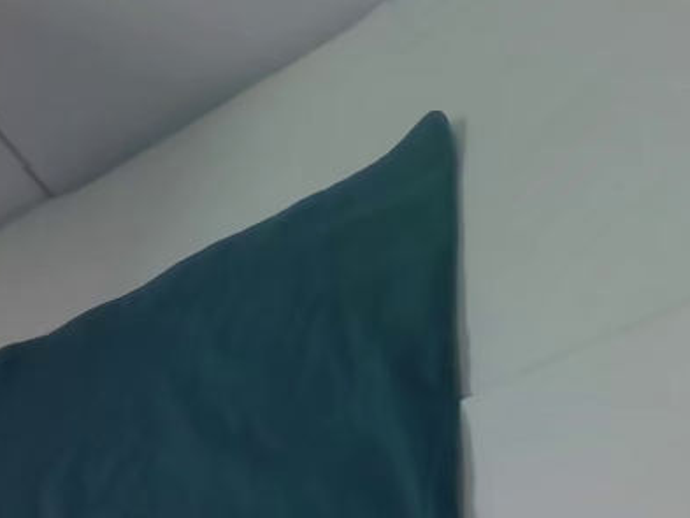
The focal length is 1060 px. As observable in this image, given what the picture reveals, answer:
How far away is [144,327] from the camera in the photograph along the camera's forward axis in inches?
25.72

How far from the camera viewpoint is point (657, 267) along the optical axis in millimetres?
411

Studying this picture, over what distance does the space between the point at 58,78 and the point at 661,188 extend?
666 mm

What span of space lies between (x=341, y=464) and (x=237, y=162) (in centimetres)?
43.2

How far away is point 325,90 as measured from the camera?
83.1 centimetres

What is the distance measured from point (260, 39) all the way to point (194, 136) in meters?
0.103

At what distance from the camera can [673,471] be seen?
32.6 centimetres

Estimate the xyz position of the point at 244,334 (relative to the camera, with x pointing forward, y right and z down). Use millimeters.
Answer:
(570, -53, 40)

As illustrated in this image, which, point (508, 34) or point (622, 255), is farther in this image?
point (508, 34)

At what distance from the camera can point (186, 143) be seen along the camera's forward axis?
0.943m

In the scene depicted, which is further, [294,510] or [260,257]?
[260,257]

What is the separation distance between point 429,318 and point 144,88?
1.867 feet

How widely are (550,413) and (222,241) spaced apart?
1.177 ft

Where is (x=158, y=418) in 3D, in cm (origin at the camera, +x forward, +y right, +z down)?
(54.9, -9.5, 8.2)

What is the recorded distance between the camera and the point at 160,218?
818 millimetres

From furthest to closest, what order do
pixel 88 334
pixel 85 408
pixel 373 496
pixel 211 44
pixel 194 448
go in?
pixel 211 44 > pixel 88 334 > pixel 85 408 > pixel 194 448 > pixel 373 496

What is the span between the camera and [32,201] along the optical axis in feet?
3.451

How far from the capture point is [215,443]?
498mm

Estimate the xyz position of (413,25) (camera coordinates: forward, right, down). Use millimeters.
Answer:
(833, 54, -183)

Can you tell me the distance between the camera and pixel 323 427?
17.91 inches

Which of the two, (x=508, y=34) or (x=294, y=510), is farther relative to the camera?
(x=508, y=34)

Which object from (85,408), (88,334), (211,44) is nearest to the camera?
(85,408)

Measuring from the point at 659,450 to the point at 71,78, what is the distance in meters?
0.757
